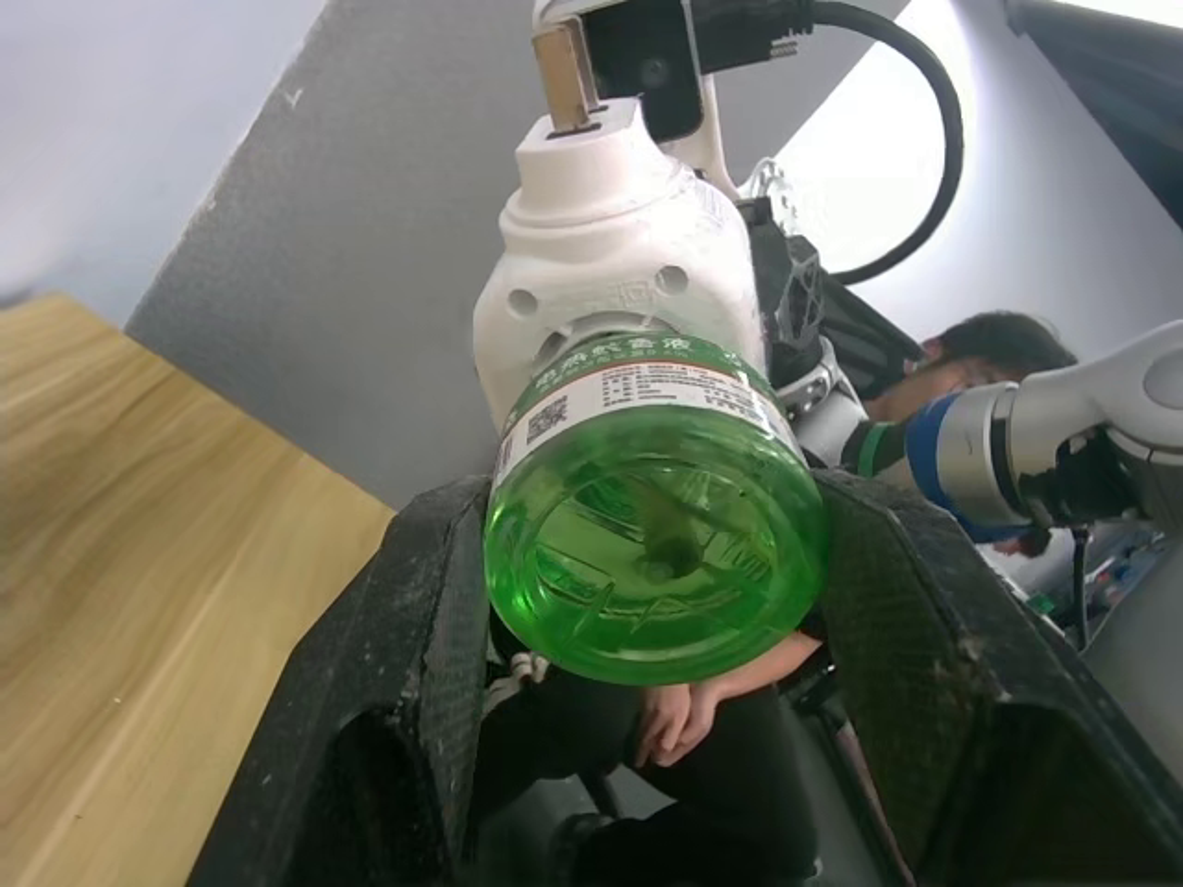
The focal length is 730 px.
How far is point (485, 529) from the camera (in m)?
0.094
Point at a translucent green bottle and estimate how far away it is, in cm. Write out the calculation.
Location: (655, 531)
Edge pixels: (656, 335), (656, 682)
Size in the image = 682 − 335 = 347 px
Real size ≈ 4.8 cm
Distance from the camera = focal length × real size ÷ size in the image = 730 × 4.8 ÷ 347 = 10.1 cm
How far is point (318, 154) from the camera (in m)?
0.648
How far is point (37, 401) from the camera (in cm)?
39.6
